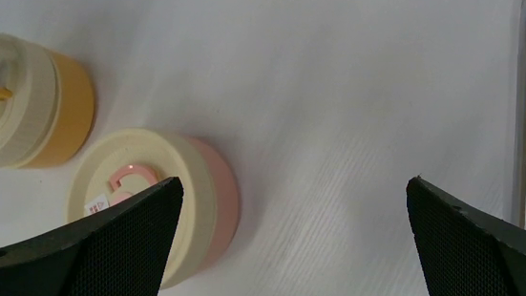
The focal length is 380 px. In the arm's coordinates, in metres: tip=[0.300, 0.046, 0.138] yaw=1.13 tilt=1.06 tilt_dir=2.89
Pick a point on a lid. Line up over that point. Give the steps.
Lid: pixel (27, 87)
Spot straight below the gripper: (350, 189)
Error right in the picture ≈ -0.249 m
Error up in the picture ≈ 0.078 m
Picture right, in the arm's axes = (cos(yaw), sin(yaw)) = (cos(1.13), sin(1.13)) = (0.427, 0.904)
Picture up, in the arm's axes = (-sin(yaw), cos(yaw)) = (-0.904, 0.427)
Move = error right × picture right + error up × picture up = -0.249 × (0.427, 0.904) + 0.078 × (-0.904, 0.427) = (-0.177, -0.192) m
New position = tip + move = (0.300, 0.046) + (-0.177, -0.192) = (0.123, -0.146) m
Distance to move = √((-0.177)² + (-0.192)²) = 0.261 m
Lined up before moving (within 0.02 m)? 0.261 ≥ 0.02, so no
